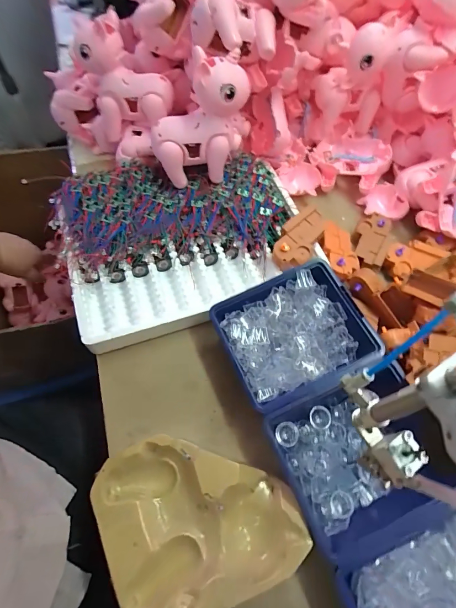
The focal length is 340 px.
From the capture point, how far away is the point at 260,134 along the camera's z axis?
0.594m

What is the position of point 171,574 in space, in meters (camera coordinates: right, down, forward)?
(-0.052, 0.252, 0.313)

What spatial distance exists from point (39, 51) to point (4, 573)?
129.2cm

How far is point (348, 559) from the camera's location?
11.99 inches

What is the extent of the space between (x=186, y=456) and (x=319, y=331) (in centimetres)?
20.8

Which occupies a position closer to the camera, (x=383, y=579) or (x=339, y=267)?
(x=383, y=579)

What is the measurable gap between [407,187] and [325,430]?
1.290ft

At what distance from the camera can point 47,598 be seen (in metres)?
0.289

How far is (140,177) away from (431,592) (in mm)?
581

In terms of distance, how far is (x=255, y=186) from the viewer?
0.523 m

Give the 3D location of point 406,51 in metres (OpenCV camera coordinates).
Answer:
(0.248, -0.350, 0.465)

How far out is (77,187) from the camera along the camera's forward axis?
48.7 centimetres

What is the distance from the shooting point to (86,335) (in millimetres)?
405

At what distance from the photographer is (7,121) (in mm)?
1266

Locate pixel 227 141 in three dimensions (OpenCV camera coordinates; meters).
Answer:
(0.000, -0.228, 0.469)

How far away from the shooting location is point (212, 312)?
0.414 m

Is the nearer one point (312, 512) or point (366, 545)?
point (366, 545)

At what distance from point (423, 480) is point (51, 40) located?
4.329ft

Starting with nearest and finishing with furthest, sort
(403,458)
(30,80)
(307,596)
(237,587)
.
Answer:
(403,458) < (237,587) < (307,596) < (30,80)

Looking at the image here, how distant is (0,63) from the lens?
3.499ft

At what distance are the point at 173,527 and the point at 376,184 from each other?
0.571 meters

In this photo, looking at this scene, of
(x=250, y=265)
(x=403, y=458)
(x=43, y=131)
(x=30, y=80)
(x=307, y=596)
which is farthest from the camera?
(x=43, y=131)
